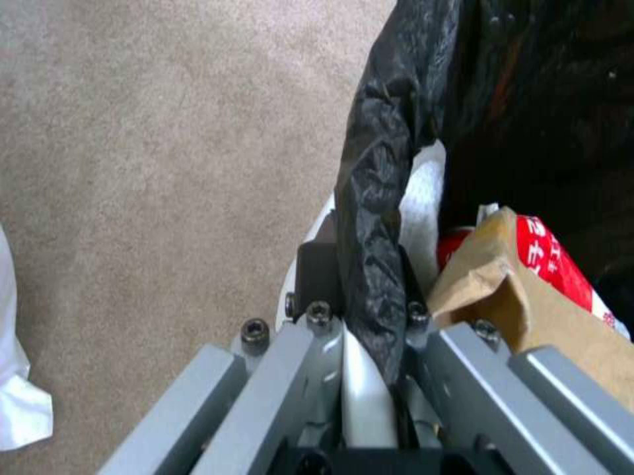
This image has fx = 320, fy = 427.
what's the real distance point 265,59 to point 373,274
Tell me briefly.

About 55.2cm apart.

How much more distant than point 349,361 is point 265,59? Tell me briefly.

48.8cm behind.

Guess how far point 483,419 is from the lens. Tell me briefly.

Its depth is about 6.9cm.

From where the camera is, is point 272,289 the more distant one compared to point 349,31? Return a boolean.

false

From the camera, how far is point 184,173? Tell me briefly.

That's 44.7cm.

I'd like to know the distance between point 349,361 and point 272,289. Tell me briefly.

35.5cm or so.

